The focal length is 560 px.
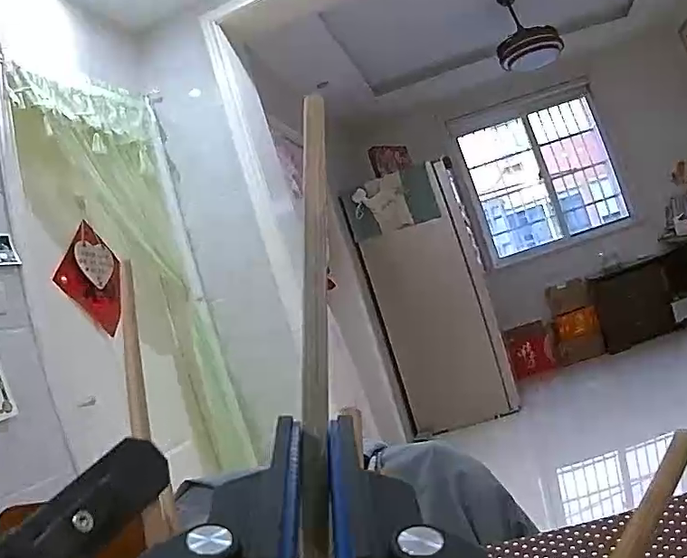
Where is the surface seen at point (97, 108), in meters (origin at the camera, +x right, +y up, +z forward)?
(-0.932, 0.657, 1.927)

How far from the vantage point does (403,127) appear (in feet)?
16.111

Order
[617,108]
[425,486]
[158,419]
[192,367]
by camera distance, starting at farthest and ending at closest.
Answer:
1. [617,108]
2. [192,367]
3. [158,419]
4. [425,486]

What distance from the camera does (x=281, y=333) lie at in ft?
7.485

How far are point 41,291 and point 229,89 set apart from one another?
1269mm

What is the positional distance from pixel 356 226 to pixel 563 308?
1.919 m

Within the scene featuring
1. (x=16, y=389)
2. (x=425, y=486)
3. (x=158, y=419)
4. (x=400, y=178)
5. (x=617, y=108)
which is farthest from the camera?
(x=617, y=108)

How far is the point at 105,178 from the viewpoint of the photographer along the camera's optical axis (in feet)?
6.216

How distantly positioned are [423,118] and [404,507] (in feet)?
16.601

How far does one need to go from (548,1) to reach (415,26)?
3.464ft

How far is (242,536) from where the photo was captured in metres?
0.083

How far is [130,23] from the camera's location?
2.326m

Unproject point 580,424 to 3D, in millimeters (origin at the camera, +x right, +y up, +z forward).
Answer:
(1303, -786, 2801)

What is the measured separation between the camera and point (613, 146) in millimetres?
4368

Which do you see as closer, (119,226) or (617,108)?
(119,226)

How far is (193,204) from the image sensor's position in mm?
2376

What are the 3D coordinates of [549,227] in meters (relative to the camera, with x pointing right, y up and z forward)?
(1.778, 0.448, 4.592)

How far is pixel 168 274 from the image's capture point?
86.79 inches

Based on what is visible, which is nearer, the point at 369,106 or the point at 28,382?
the point at 28,382

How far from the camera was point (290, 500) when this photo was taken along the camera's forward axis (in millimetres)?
93

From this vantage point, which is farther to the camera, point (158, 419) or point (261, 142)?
point (261, 142)

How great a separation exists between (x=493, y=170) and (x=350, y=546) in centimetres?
493.7

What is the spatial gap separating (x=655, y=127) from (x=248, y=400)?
4.097 metres
